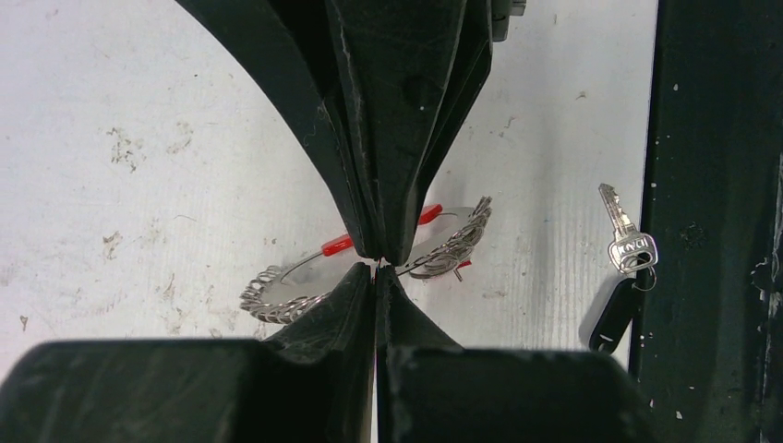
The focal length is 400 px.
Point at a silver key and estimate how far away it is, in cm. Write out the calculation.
Pixel: (632, 248)
Opposite edges: (616, 193), (638, 270)
Apparent size = √((638 - 616)² + (270 - 193)²) = 80 px
True size ≈ 4.6 cm
Depth = focal length × true size / apparent size = 400 × 4.6 / 80 = 23.0 cm
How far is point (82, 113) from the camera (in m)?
0.299
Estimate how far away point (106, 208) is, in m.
0.291
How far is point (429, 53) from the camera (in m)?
0.071
